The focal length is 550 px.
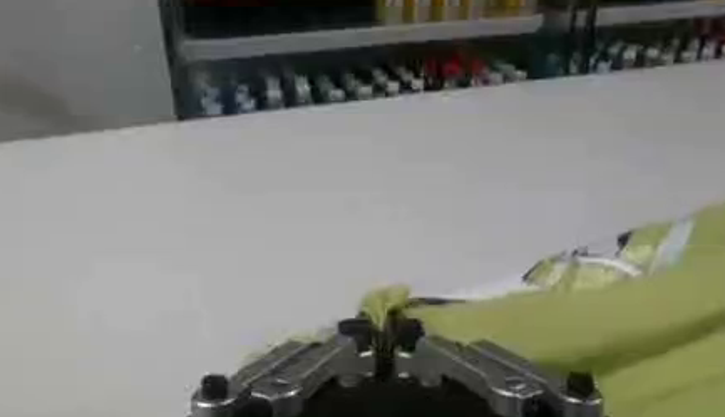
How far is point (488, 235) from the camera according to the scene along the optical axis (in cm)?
34.6

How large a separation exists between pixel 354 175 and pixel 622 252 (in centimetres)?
19.5

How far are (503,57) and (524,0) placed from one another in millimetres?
233

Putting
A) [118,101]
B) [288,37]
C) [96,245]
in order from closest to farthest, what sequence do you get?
[96,245] < [288,37] < [118,101]

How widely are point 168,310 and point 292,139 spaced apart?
23.9 cm

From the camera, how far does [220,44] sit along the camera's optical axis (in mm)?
1209

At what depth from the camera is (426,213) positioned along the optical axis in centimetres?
37.0

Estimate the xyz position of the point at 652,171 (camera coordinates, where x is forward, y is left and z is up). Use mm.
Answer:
(424, -220, 28)

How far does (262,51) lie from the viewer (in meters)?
1.239

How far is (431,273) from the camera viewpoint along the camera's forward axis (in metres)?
0.310

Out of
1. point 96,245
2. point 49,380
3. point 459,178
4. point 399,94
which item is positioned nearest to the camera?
point 49,380

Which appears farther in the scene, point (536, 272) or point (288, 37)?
point (288, 37)

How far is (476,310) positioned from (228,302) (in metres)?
0.127

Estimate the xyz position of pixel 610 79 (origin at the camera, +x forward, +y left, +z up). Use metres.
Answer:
(0.644, -0.288, 0.150)

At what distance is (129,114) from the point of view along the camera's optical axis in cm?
176.2

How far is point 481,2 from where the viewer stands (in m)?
1.354

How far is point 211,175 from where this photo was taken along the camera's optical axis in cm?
42.8

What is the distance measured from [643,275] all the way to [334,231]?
175 mm

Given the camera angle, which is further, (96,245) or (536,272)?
(96,245)

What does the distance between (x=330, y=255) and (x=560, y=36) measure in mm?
1264

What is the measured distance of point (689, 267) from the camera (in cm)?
29.4

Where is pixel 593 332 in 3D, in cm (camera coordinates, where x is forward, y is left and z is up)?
(25.4, -10.4, -5.6)

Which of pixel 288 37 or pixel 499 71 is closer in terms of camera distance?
pixel 288 37
